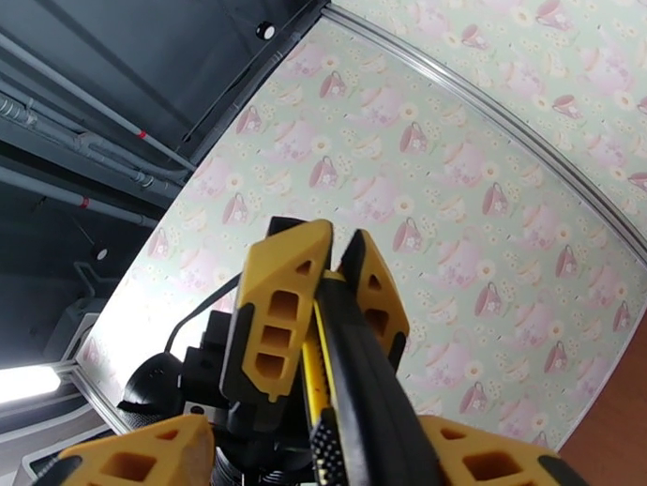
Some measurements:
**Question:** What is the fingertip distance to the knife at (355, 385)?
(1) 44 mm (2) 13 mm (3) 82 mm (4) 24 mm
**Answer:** 4

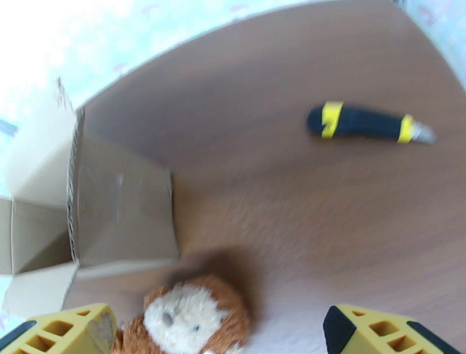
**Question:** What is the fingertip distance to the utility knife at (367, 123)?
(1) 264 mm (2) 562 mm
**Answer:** 1

